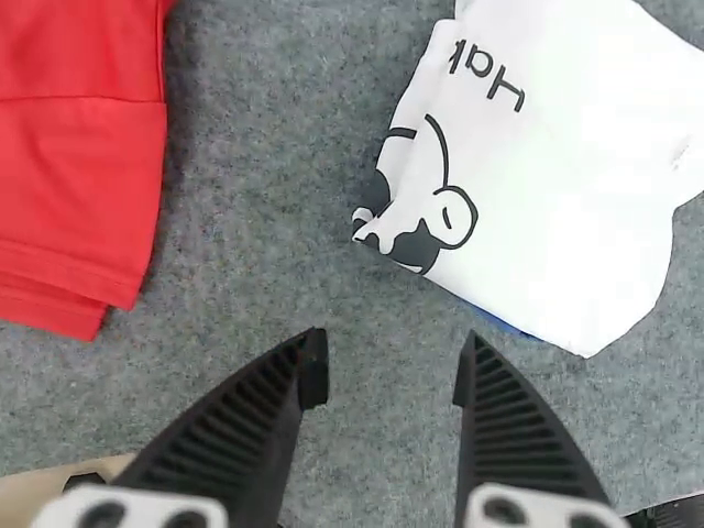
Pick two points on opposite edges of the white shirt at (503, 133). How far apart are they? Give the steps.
Actual size ≈ 13.9 cm
Edge pixels: (404, 91), (676, 208)
Size in the image = √((676 - 404)² + (208 - 91)²) = 296 px
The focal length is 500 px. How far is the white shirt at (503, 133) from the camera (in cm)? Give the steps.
Distance from the camera = focal length · actual size / size in the image = 500 · 13.9 / 296 = 23.5 cm
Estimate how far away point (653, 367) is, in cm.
30.2
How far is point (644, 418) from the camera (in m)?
0.305
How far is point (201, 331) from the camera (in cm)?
25.7
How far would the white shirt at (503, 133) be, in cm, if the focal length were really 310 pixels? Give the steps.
Distance from the camera = focal length · actual size / size in the image = 310 · 13.9 / 296 = 14.6 cm
